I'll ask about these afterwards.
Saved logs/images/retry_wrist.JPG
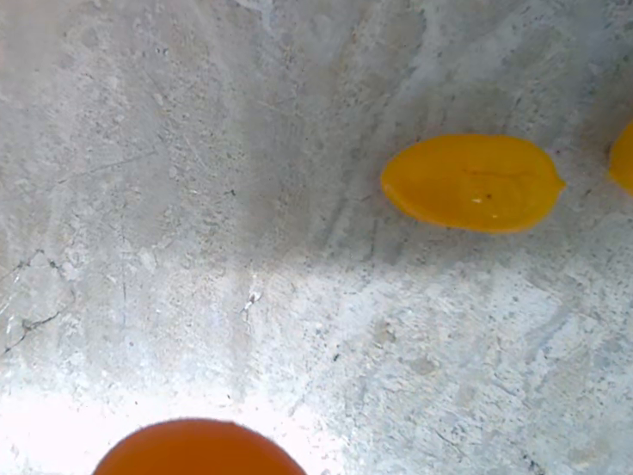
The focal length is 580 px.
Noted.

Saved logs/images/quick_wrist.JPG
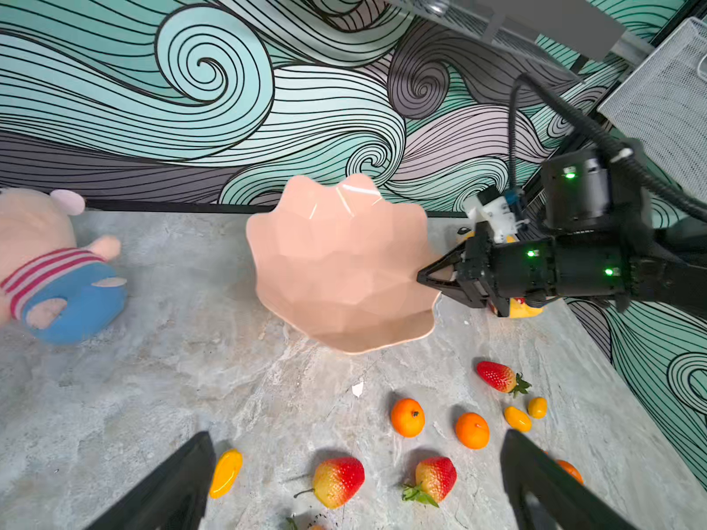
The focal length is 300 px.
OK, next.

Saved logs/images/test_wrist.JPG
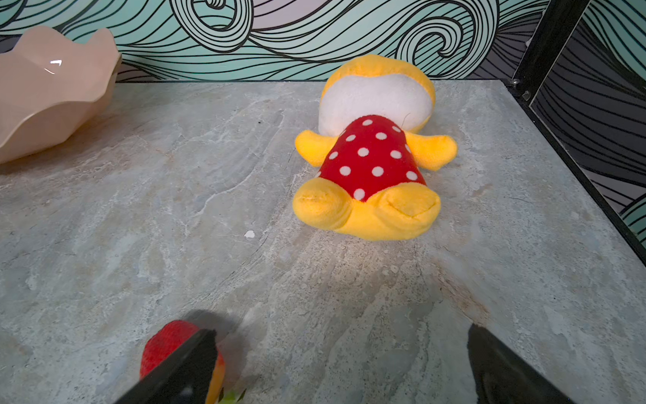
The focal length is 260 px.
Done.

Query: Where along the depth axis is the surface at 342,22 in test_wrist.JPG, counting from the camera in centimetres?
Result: about 36.7 cm
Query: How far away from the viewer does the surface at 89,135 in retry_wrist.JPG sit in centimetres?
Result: about 15.6 cm
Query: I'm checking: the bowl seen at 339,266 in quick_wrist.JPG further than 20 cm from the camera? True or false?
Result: true
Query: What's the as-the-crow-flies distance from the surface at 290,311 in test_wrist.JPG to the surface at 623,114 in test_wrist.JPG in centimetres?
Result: about 39.6 cm
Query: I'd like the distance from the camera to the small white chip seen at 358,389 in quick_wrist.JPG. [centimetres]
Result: about 39.5 cm
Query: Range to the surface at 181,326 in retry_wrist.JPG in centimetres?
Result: about 16.6 cm
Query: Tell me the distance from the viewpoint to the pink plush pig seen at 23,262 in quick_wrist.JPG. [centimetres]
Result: about 29.0 cm
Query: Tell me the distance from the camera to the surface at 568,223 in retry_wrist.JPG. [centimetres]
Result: about 16.7 cm
